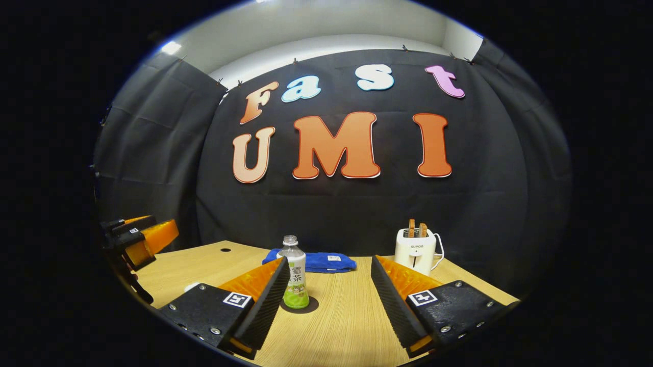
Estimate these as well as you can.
Taking depth into account, the spot at [222, 90] and the spot at [367, 224] are 68.2in apart.
As for the spot at [191, 178] and the spot at [277, 211], the farther away is the spot at [191, 178].
The spot at [212, 190] lies at a distance from the spot at [191, 178] of about 9.2in.
Of the two, the spot at [367, 224] and the spot at [212, 190], the farther is the spot at [212, 190].
